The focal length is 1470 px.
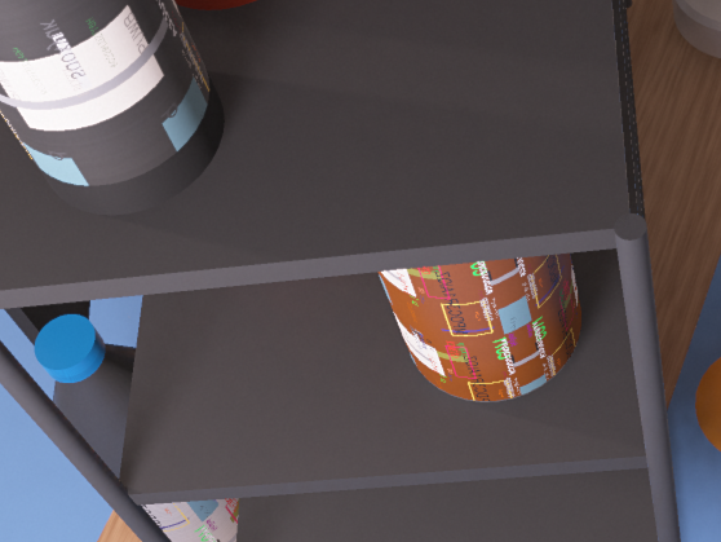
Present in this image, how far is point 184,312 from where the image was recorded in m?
0.588

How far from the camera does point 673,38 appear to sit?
3.232 feet

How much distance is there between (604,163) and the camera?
16.01 inches

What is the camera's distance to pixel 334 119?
437 millimetres

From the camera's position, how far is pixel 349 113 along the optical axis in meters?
0.437

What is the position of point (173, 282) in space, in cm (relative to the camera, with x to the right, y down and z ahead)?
(-5.4, 0.3, 42.4)

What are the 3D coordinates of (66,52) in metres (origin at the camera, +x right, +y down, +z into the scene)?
(-0.075, -0.056, 0.379)

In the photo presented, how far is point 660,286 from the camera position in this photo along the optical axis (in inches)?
34.79

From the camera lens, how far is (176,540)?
0.803 m

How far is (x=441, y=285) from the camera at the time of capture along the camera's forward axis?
1.529ft

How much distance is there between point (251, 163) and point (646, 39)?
2.007 feet

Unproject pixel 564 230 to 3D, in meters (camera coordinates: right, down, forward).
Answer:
(0.055, -0.011, 0.398)

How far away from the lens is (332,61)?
450 millimetres
